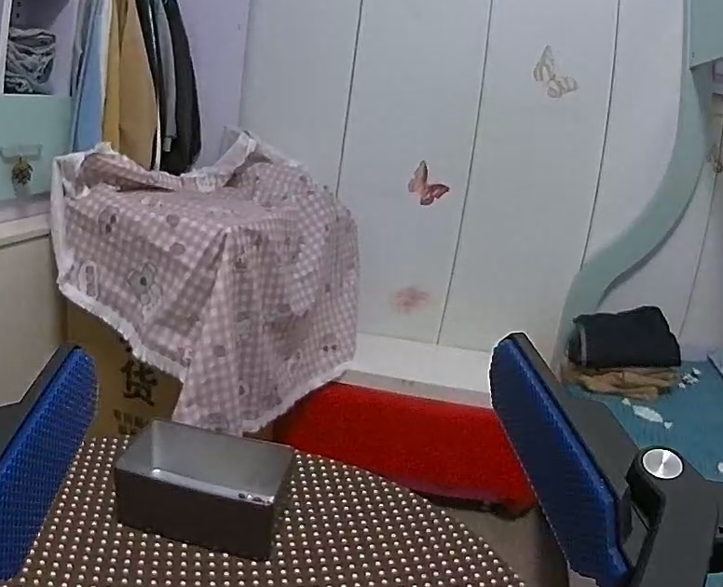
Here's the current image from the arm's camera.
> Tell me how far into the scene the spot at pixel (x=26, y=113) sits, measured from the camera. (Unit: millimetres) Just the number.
1119
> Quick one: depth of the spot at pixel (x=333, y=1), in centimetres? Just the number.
164.5
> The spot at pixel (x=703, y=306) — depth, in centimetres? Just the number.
166.2
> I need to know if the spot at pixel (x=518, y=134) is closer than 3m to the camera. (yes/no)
yes
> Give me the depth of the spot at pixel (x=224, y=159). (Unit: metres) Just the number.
1.675
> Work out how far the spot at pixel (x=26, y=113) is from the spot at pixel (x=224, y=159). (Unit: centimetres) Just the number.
66.0
